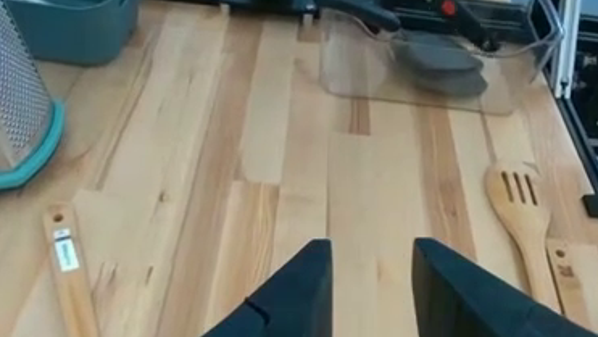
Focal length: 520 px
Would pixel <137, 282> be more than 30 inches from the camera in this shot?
Nope.
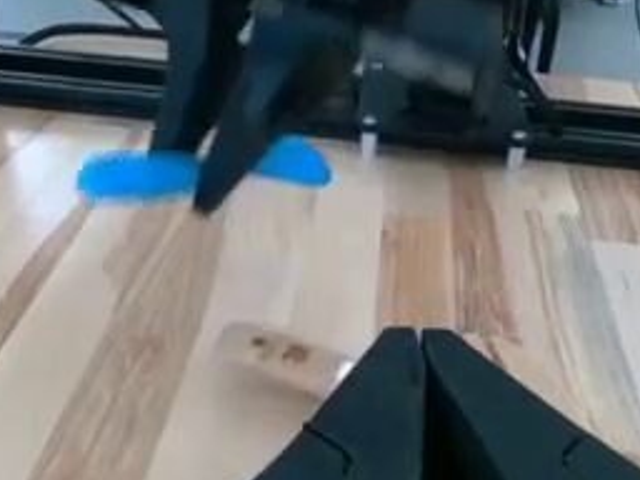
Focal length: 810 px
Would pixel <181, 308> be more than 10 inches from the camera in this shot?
Yep.
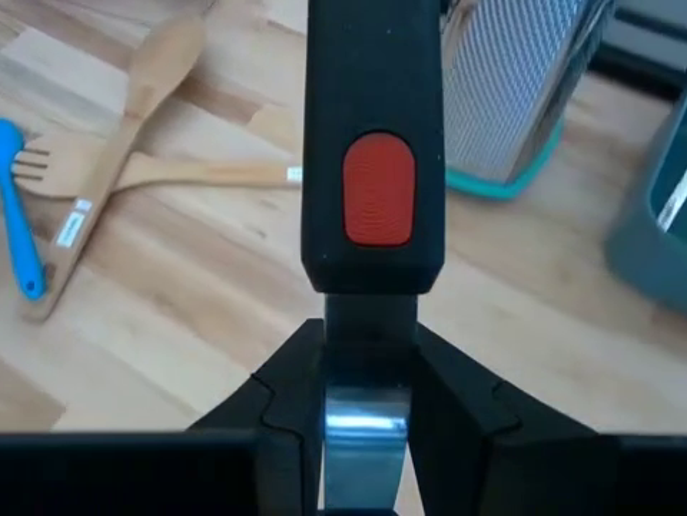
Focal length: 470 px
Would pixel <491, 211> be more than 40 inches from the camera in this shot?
Nope.
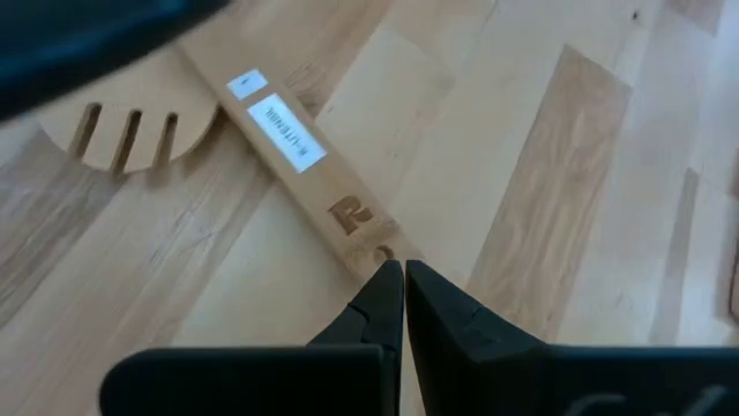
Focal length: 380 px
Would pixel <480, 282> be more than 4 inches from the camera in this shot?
Yep.
